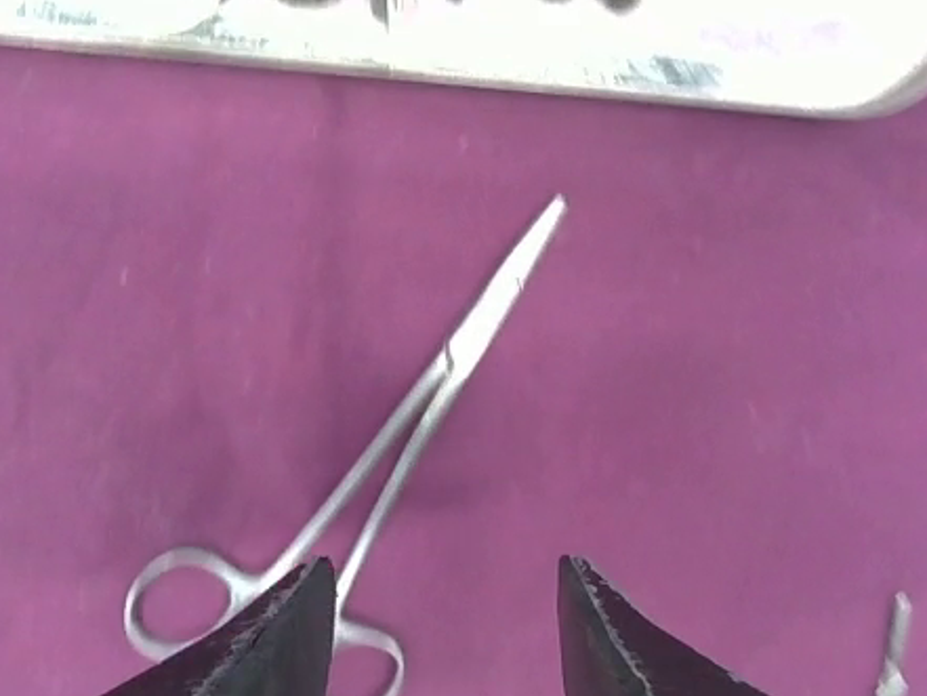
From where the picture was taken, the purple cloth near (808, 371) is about 212 mm away.
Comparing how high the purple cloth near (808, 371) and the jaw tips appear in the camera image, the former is higher.
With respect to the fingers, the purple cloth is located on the right.
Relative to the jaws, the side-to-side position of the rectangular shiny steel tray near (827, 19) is 85 mm right.
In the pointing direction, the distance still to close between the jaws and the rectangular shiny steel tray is 111 mm.
